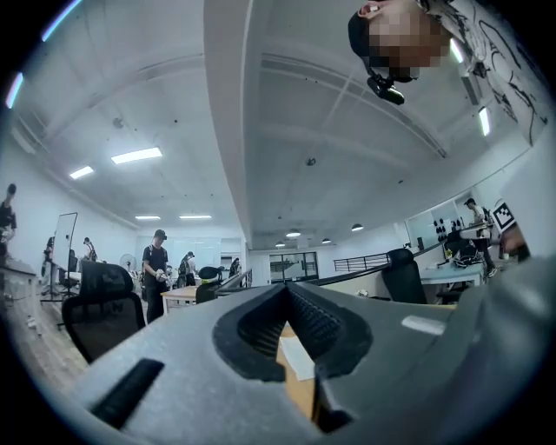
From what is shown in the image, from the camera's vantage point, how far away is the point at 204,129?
208.1 cm

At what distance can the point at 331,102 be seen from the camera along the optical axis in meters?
1.750

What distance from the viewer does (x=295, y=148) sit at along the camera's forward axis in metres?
2.712

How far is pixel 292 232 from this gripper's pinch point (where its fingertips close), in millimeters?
4648

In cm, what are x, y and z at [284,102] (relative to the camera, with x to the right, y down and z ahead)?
(2.1, -197.8, 176.3)

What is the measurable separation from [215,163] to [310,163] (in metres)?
2.404

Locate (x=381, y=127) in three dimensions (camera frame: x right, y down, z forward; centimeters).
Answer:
(215.8, -203.4, 211.0)

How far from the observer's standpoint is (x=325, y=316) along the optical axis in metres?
0.066

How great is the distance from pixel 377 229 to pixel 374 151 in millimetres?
4305

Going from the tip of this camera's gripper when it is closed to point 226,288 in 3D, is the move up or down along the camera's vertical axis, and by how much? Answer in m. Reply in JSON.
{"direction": "down", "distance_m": 0.437}

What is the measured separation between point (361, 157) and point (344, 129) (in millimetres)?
1104

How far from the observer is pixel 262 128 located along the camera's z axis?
220.6 centimetres

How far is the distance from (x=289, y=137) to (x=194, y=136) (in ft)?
6.652

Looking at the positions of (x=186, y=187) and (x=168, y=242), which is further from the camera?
(x=168, y=242)

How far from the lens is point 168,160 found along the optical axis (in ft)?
8.176

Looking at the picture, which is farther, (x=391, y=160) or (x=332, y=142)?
(x=391, y=160)

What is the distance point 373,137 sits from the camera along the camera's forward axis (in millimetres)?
2403

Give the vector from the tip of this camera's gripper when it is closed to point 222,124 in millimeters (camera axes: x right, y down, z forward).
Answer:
(-464, -774, 702)

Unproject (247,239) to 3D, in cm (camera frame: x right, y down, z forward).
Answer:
(-138.1, 74.9, 489.4)

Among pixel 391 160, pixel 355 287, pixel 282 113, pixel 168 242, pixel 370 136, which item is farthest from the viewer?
pixel 168 242

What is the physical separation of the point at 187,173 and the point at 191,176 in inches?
6.86

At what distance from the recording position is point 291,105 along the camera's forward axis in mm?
1828

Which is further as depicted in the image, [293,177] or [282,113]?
[293,177]

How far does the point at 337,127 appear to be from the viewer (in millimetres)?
2241

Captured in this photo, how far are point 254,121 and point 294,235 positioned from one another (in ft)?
12.253

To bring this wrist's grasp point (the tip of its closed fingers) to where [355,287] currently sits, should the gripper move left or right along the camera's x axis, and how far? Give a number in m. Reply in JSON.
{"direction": "right", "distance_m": 0.588}

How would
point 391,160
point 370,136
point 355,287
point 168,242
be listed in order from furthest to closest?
point 168,242 → point 391,160 → point 370,136 → point 355,287
